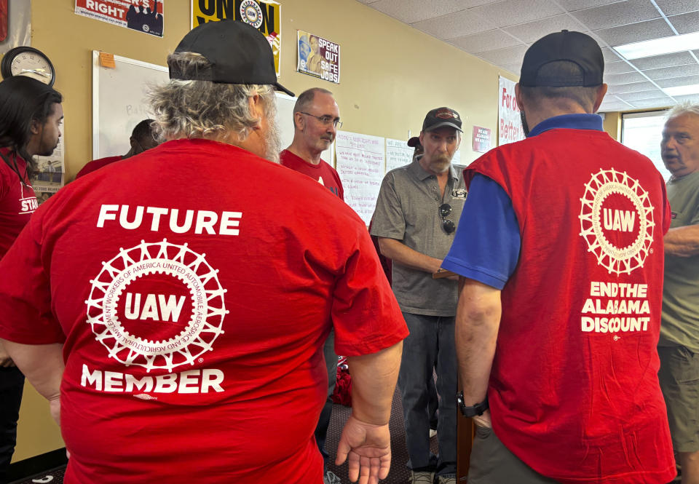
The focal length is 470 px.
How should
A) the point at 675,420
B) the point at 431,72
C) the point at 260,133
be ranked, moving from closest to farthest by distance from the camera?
the point at 260,133
the point at 675,420
the point at 431,72

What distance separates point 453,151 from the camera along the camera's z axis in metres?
2.20

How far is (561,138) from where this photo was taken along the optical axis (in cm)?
101

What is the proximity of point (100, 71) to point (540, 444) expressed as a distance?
2.54m

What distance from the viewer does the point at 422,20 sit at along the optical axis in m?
4.31

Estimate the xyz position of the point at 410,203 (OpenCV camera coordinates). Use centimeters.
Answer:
(28, -18, 215)

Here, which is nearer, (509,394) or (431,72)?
(509,394)

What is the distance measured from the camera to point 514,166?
100 centimetres

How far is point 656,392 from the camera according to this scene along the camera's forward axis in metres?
1.01

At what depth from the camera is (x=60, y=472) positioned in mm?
2322

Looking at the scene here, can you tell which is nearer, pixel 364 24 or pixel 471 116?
pixel 364 24

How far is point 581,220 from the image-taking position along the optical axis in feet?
3.14

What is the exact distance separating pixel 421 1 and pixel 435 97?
3.48 feet

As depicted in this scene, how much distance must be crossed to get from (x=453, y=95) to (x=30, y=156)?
4200 millimetres

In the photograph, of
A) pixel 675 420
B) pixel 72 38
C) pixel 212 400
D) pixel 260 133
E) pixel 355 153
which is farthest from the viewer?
pixel 355 153

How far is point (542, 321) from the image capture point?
3.20 feet

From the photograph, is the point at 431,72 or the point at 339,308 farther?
the point at 431,72

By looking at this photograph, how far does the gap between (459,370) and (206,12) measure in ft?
8.77

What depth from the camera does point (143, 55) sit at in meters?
2.57

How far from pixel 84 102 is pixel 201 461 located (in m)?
2.22

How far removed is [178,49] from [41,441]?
229 cm

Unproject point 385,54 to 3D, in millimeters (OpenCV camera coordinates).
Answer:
(321, -1665, 4184)

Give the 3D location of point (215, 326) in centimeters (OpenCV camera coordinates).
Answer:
(-21, 13, 72)
